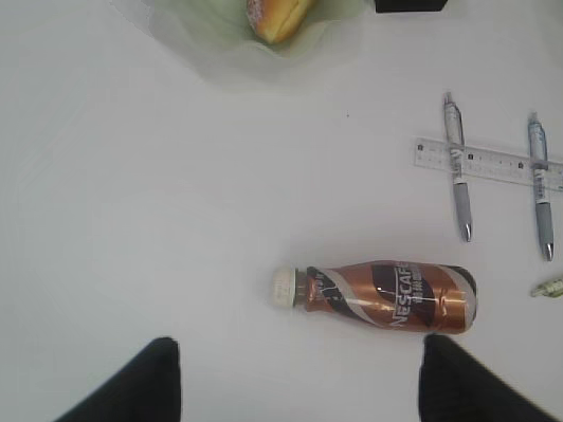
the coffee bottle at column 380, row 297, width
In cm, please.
5.1 cm.
